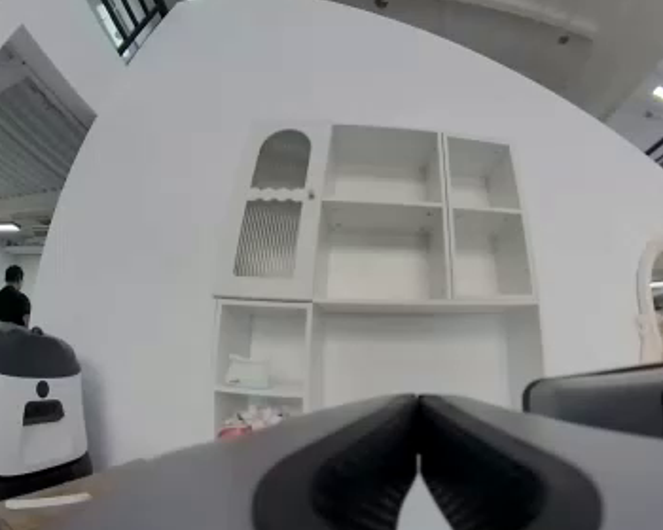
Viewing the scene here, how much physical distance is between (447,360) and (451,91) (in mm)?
1392

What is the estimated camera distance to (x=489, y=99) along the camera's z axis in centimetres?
129.1

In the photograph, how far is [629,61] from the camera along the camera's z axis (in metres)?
2.582

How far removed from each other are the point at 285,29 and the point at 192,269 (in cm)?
161.3

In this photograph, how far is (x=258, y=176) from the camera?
3.127ft

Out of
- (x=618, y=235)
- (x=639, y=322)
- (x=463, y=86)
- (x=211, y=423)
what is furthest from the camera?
(x=463, y=86)

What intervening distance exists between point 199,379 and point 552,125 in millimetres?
2138

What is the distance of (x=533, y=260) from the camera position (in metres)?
0.783

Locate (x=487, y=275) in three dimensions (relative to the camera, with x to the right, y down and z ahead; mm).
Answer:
(617, 47, 1021)

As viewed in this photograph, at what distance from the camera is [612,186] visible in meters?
1.077

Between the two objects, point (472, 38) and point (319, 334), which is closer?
point (319, 334)

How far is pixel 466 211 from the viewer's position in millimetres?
868

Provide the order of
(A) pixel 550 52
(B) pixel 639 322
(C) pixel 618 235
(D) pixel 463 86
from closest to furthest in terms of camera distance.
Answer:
(B) pixel 639 322, (C) pixel 618 235, (D) pixel 463 86, (A) pixel 550 52

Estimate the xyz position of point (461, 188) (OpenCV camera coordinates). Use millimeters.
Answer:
(567, -347, 1150)

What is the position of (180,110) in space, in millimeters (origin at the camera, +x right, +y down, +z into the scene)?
(-853, -810, 1425)

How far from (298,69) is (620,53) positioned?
6130mm

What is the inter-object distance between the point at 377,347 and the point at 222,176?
97.1 centimetres

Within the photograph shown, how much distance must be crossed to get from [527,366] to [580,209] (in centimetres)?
90.5

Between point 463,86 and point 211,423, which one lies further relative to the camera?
point 463,86

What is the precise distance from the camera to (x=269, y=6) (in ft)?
5.619

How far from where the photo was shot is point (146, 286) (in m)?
1.152

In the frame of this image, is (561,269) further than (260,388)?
Yes

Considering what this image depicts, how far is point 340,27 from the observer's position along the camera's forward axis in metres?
1.560
